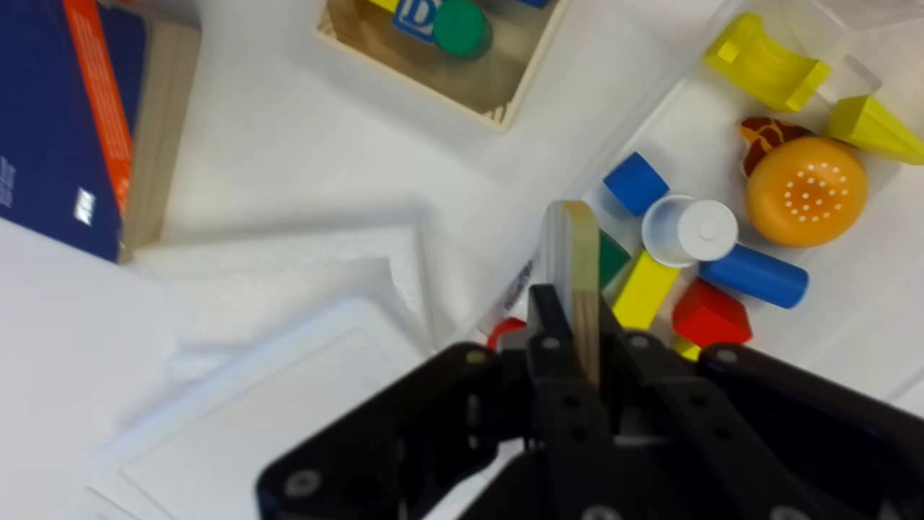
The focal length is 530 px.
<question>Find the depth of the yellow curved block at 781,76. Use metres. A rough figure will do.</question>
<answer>About 0.32 metres</answer>
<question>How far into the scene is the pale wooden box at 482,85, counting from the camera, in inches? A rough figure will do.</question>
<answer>About 14 inches</answer>
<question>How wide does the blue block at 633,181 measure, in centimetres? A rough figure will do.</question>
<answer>About 3 centimetres</answer>
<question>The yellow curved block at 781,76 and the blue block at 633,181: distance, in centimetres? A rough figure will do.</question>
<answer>About 11 centimetres</answer>
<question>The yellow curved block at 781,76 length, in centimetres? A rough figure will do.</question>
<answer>About 6 centimetres</answer>
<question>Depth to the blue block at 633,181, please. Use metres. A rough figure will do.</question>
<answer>About 0.34 metres</answer>
